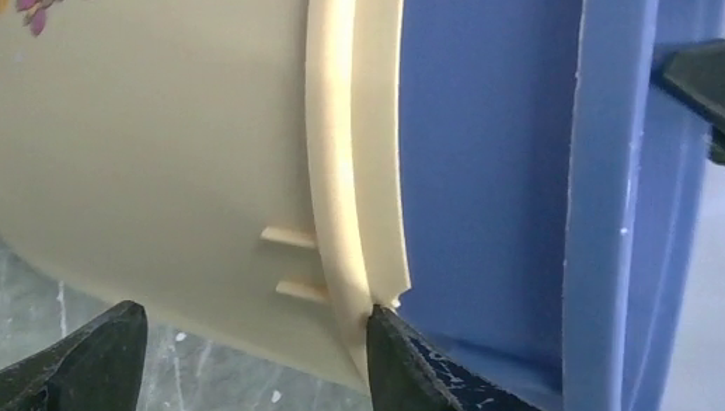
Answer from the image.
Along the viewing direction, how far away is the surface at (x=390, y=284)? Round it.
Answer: Depth: 14 centimetres.
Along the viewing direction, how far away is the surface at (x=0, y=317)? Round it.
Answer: Depth: 31 centimetres.
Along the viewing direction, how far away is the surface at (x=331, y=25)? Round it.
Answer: Depth: 13 centimetres.
